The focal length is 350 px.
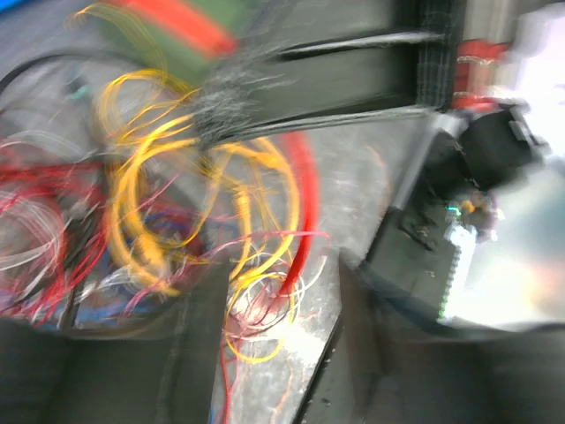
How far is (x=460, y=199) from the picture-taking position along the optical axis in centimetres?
47.8

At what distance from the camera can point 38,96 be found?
344 mm

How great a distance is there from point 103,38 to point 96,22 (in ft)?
0.075

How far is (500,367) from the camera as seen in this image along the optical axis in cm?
3.9

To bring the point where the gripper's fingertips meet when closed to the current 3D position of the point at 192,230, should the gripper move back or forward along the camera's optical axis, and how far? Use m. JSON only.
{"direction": "forward", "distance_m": 0.197}

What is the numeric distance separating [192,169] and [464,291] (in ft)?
1.231

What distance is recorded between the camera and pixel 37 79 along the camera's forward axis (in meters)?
0.349

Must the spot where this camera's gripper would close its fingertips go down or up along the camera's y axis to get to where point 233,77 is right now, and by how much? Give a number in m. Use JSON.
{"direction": "up", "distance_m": 0.061}

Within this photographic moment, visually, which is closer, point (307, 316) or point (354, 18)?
point (354, 18)

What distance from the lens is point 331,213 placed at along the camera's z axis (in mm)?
420

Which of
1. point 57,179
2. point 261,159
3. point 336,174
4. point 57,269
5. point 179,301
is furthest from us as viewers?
point 336,174

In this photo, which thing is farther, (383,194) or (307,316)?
(383,194)

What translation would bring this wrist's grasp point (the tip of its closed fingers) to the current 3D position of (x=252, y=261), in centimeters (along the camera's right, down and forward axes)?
(-3.5, 3.1, 21.1)

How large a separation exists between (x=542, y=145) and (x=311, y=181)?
9.66 inches

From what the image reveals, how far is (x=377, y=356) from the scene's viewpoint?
0.077 meters

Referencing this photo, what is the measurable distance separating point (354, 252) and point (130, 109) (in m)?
0.300

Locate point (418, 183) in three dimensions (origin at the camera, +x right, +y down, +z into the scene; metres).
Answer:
(0.183, -0.041, 0.480)

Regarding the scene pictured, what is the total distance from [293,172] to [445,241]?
227mm

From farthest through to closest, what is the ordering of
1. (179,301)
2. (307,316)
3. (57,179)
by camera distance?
(307,316)
(57,179)
(179,301)

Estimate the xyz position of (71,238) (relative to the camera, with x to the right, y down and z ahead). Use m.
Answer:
(-0.187, 0.022, 0.297)

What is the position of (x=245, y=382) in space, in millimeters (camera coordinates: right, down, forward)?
(-39, 158, 322)

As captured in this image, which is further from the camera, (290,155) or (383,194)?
(383,194)

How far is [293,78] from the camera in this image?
111 mm

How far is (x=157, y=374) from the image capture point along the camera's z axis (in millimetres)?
60

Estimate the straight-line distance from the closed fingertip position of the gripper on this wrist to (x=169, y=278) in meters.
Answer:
0.197

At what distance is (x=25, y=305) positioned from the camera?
27.3cm
